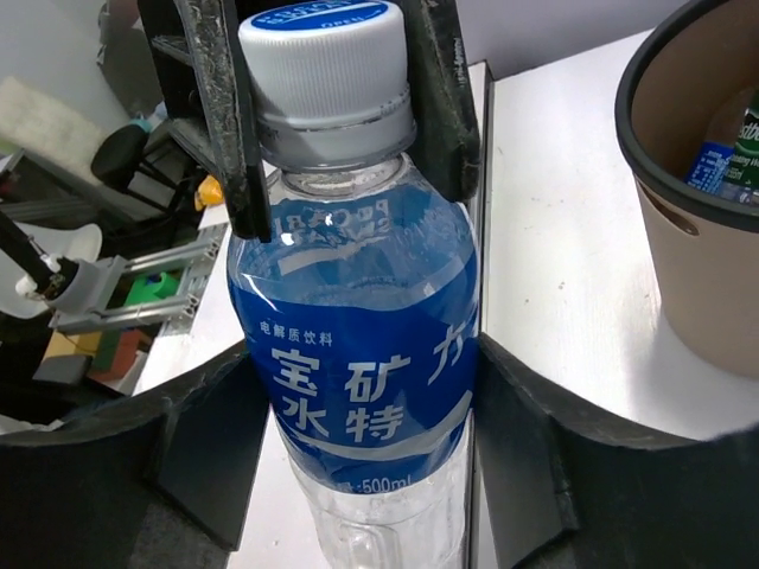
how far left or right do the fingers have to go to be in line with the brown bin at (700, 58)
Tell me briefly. Probably 8.2 inches right.
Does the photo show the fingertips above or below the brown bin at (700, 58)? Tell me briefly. In the photo, the fingertips are below the brown bin at (700, 58).
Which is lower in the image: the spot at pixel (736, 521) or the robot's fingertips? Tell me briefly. In the image, the spot at pixel (736, 521) appears lower than the robot's fingertips.
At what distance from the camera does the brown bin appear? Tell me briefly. 12.0 inches or so.
